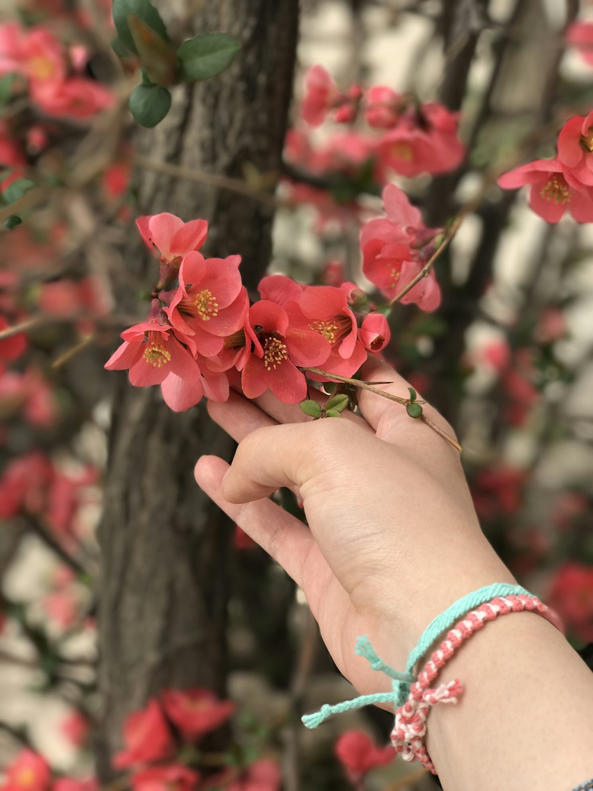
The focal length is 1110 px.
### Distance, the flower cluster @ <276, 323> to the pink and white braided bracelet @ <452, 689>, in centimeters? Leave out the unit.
13.0

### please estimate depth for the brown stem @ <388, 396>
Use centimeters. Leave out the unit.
35.5

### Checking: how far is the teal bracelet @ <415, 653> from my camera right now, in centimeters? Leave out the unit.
33.7

